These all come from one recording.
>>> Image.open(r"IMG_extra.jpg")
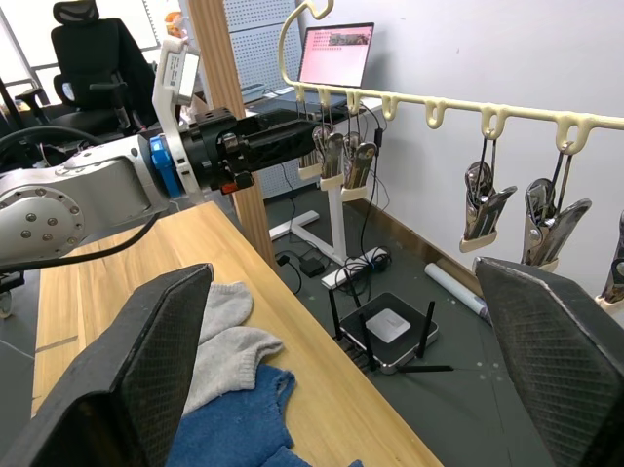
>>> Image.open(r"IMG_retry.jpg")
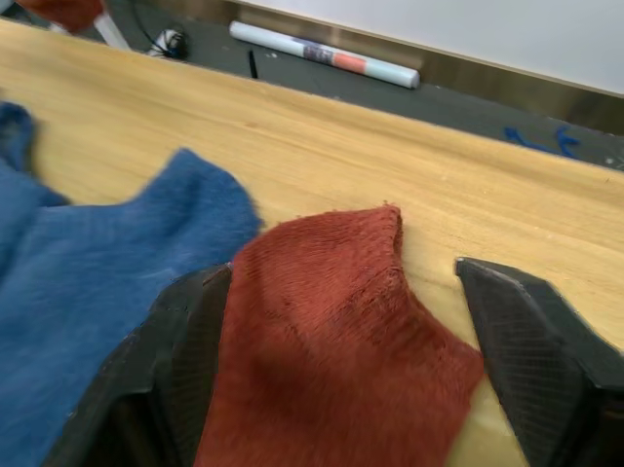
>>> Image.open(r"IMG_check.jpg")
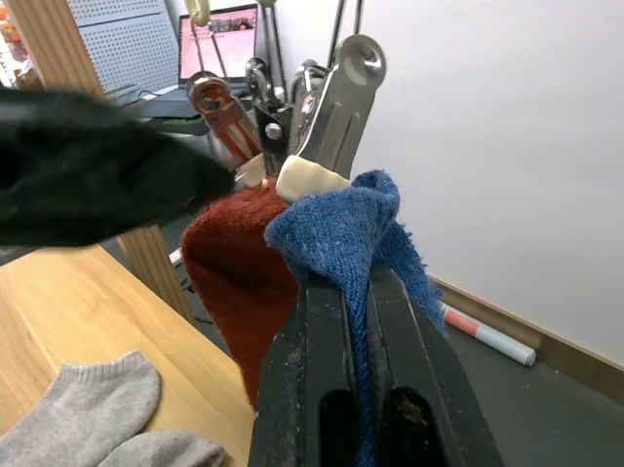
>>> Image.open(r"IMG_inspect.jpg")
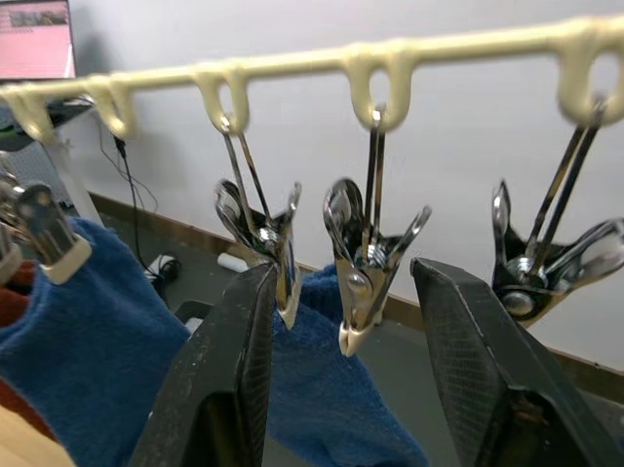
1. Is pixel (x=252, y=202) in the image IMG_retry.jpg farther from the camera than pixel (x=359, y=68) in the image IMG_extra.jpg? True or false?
false
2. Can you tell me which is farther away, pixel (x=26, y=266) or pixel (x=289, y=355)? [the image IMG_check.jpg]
pixel (x=26, y=266)
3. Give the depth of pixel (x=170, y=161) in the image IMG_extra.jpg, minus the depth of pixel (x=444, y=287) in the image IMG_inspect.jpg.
0.182 metres
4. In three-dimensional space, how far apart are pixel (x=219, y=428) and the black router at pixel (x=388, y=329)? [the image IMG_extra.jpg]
0.894 metres
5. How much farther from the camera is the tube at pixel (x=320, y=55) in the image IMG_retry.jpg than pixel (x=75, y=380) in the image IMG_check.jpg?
0.742 metres
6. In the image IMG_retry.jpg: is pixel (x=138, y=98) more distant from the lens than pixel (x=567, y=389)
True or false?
true
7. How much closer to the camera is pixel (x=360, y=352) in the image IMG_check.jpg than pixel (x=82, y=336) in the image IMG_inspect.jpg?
0.116 metres
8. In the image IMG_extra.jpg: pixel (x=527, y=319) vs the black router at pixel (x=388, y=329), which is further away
the black router at pixel (x=388, y=329)
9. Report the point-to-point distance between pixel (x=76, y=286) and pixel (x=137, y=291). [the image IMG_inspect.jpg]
0.037 metres
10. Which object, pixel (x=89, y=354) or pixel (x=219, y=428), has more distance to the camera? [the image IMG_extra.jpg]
pixel (x=219, y=428)
